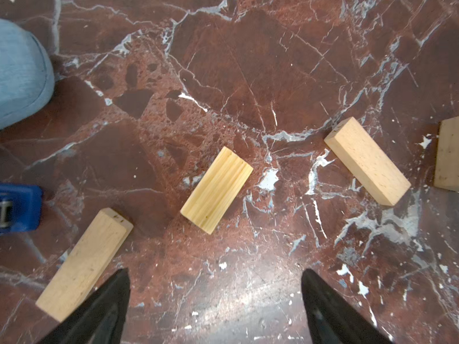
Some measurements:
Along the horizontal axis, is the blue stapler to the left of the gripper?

yes

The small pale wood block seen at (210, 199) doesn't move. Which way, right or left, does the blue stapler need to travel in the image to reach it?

right

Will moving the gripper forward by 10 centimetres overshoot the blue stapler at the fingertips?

yes

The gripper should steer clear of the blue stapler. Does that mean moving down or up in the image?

down

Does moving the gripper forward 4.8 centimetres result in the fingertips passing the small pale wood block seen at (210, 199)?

no

